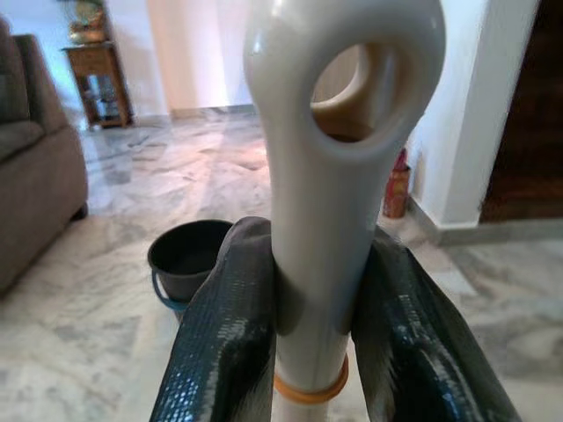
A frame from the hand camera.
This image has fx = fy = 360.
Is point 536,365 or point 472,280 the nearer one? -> point 536,365
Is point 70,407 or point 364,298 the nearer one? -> point 364,298
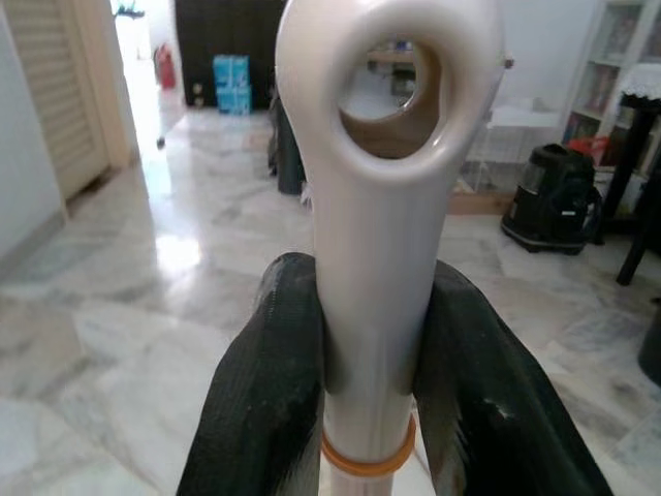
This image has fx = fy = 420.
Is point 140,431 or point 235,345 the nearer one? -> point 235,345
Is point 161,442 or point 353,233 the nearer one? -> point 353,233
